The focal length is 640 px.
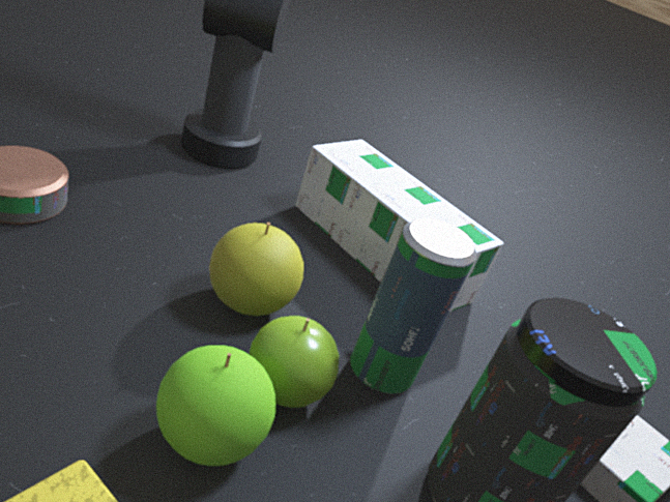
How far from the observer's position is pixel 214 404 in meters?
0.364

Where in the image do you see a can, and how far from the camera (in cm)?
(16, 184), 52.4 cm

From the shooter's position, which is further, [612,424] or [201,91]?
[201,91]

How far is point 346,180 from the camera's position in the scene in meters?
0.628

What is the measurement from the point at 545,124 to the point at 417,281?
0.830 metres

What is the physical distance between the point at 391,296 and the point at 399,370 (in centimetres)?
6.3

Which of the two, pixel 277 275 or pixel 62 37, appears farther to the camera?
pixel 62 37

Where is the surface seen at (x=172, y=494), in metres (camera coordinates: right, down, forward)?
(-0.098, 0.146, 0.377)

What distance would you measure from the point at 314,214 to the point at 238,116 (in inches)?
5.61

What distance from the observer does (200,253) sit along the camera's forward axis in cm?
57.8

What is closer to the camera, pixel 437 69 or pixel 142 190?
pixel 142 190

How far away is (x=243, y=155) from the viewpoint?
71.6cm

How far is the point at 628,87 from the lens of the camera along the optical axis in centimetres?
157.0

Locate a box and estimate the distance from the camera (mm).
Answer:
(380,209), 602 mm

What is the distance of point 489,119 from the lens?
1.107m

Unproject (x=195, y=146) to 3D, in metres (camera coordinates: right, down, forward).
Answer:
(-0.156, -0.117, 0.704)

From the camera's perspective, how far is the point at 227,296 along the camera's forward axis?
1.632ft

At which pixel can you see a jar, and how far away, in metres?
(542, 412), 0.349 metres

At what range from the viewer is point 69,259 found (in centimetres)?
52.0

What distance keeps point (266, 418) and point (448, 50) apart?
1.204 meters
